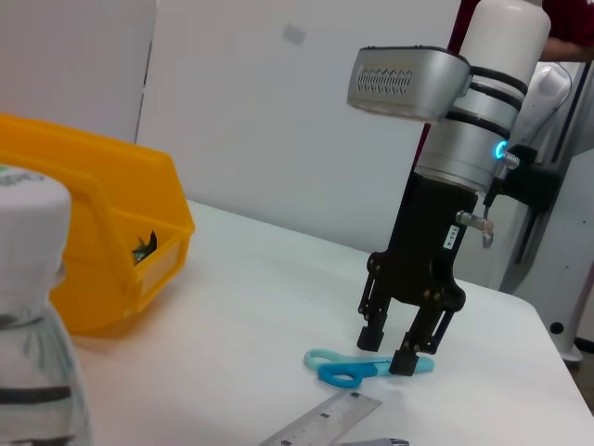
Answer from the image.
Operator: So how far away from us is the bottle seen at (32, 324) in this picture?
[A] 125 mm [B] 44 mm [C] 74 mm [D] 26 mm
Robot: A
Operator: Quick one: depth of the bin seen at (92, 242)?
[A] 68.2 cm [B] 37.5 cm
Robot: B
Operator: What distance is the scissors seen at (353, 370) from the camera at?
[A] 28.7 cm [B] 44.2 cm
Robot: B
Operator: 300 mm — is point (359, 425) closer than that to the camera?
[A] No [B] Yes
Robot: A
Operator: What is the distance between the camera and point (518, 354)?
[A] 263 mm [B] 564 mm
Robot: B
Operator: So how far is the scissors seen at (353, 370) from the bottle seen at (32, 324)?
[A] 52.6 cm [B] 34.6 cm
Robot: B
